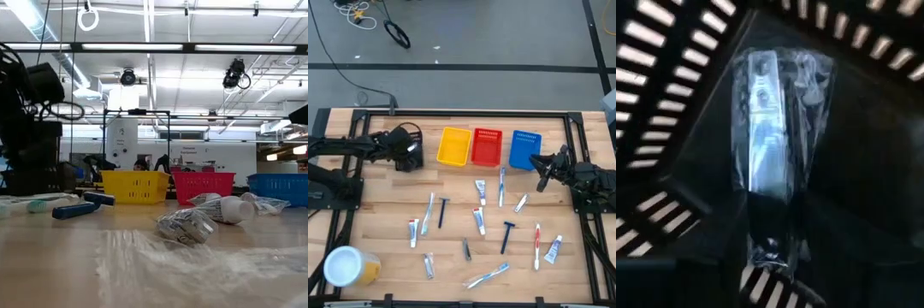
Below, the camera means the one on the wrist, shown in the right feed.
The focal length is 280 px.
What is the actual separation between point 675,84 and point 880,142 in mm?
85

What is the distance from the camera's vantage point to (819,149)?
0.381 ft

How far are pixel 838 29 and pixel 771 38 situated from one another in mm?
30

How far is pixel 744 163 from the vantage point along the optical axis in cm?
10.7

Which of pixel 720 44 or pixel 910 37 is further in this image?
pixel 720 44

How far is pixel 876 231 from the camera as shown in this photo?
0.234ft

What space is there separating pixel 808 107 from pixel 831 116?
0.015 metres

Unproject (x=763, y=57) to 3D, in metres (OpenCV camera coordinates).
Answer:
(-0.003, -0.036, 0.104)

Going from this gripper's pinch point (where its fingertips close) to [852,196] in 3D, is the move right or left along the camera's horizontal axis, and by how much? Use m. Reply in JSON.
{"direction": "right", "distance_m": 0.031}

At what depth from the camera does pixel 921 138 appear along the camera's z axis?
4.52 inches

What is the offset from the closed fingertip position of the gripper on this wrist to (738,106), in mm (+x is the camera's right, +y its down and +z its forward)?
(-15, -39, 0)

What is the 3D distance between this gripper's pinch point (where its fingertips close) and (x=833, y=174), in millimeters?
27

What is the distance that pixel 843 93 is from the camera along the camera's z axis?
11.9 centimetres

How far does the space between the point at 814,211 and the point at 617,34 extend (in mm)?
82

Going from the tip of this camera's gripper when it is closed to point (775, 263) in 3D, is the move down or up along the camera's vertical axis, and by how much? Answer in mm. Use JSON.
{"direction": "down", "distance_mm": 20}

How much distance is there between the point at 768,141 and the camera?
0.101 m

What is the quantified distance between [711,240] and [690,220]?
0.159 feet

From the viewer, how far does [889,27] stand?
0.092 m

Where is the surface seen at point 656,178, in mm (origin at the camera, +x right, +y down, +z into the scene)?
(-49, 11, 116)

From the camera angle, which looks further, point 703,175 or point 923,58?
point 703,175

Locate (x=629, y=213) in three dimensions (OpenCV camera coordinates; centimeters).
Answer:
(-5.1, 2.2, 9.7)

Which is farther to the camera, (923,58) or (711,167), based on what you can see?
(711,167)

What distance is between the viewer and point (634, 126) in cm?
9.8

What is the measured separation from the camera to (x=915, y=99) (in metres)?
0.114
